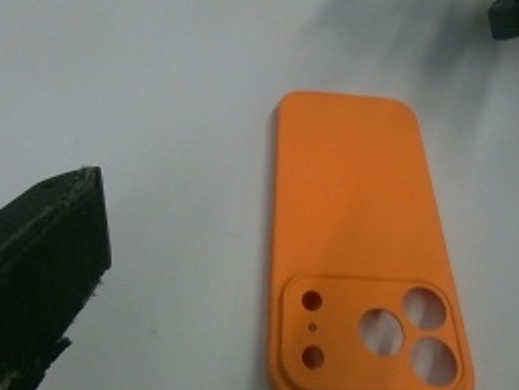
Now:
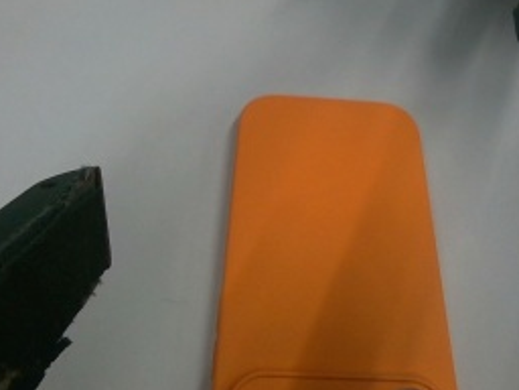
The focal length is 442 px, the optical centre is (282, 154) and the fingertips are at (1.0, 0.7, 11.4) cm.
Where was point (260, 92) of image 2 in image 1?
[293, 88]
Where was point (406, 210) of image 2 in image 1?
[411, 176]
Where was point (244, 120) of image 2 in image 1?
[281, 110]
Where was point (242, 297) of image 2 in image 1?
[289, 235]
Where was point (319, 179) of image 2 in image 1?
[343, 152]
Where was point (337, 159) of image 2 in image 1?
[356, 138]
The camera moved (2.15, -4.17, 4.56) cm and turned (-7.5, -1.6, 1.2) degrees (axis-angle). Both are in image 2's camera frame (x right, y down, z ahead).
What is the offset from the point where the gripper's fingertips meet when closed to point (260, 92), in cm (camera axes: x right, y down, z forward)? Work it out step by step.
Same point in image 1: (293, 88)
Lens distortion: small
With the camera's turn undone = (293, 88) rotated by (7.5, 1.6, -1.2) degrees = (304, 27)
Shift in y = 27 − 92 = -65 px
Pixels from centre = 27 − 154 = -127 px
Depth = (focal length × move down − pixels from centre × move ahead) ÷ shift = (442 × (-4.17) − (-127) × 4.56) ÷ (-65) = (-1843.14 − (-579.12)) ÷ (-65) = -1264.02 ÷ (-65) = 19.4 cm
Right of the camera = (x − centre x) × depth ÷ focal length = (260 − 282) × 19.4 ÷ 442 = -1.0 cm
Down from the camera = (y − centre y) × depth ÷ focal length = (92 − 154) × 19.4 ÷ 442 = -2.7 cm
From the fingertips = (right, down, depth) − fingertips = (-1.0, -2.7, 19.4) − (1.0, 0.7, 11.4) = (-2.0, -3.4, 8.0) cm
Between the fingers? no
